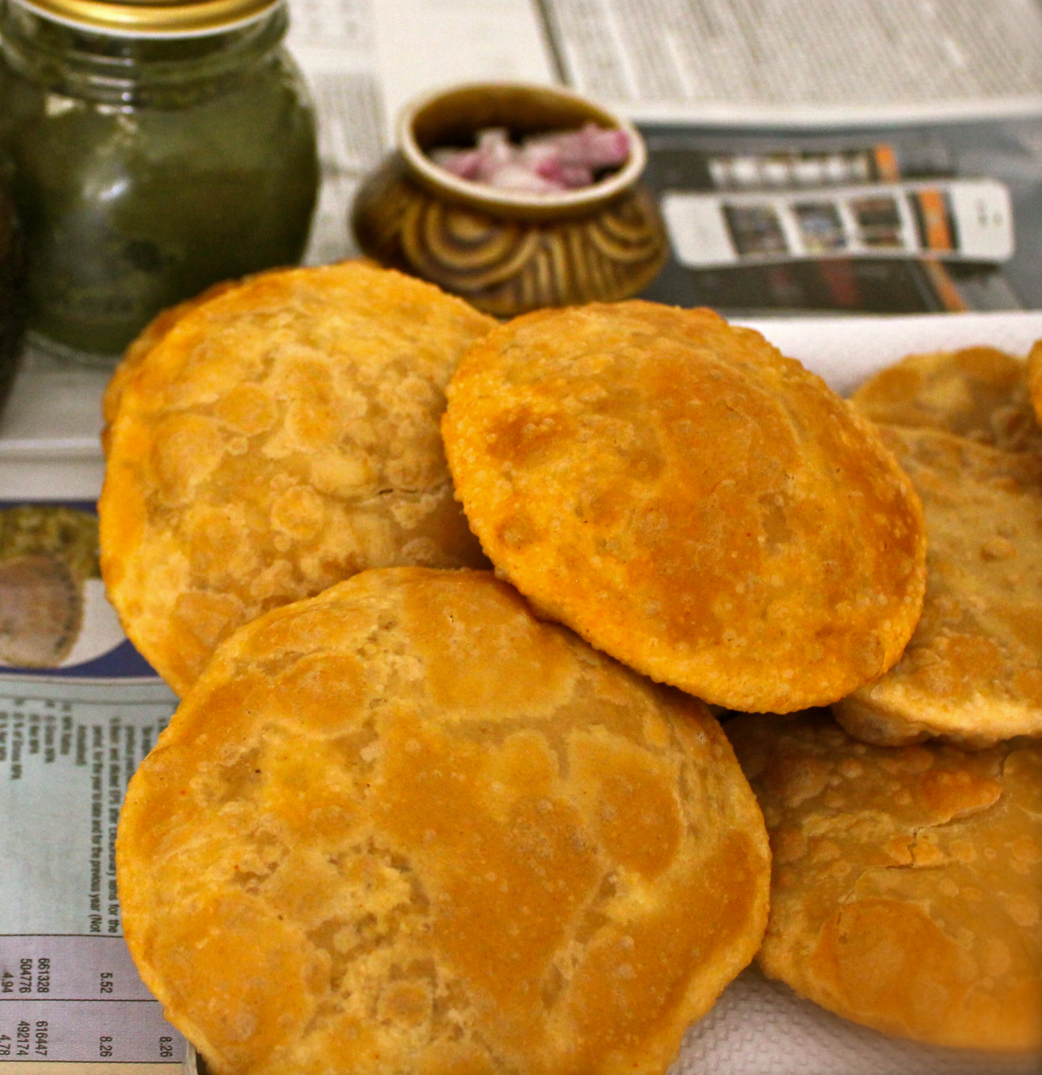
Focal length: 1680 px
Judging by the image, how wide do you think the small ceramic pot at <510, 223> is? about 90mm
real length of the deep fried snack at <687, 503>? about 113mm
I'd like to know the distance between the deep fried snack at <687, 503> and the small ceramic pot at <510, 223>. about 165mm
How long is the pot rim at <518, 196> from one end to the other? about 73mm
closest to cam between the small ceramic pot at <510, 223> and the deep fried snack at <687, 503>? the deep fried snack
